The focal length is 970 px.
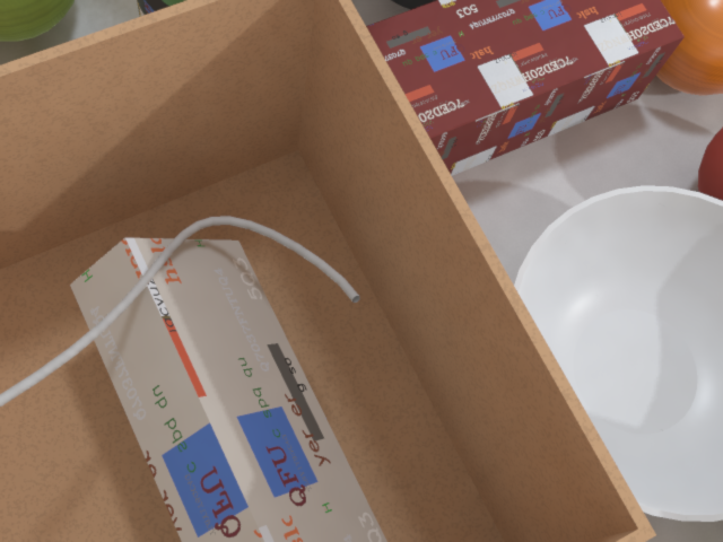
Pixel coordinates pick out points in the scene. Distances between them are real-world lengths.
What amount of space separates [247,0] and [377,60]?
60mm

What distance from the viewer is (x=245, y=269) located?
49.3 centimetres

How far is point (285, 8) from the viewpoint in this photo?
415 millimetres

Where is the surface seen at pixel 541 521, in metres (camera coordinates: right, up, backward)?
(0.079, -0.110, -0.426)

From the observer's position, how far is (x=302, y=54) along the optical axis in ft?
1.503

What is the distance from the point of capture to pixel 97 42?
1.229 ft

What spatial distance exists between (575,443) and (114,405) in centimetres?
24.7

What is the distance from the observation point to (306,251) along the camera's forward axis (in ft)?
1.486

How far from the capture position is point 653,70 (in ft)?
1.832

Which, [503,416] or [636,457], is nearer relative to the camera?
[503,416]

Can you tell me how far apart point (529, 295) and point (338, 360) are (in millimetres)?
106

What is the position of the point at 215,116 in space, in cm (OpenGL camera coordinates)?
(-7.1, 7.5, -47.2)

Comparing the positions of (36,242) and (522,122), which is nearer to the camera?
(36,242)

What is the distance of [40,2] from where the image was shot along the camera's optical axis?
516 millimetres

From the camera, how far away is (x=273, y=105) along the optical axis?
1.611ft

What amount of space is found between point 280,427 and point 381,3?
0.286 meters

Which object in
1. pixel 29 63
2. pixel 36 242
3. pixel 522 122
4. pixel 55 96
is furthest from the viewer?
pixel 522 122
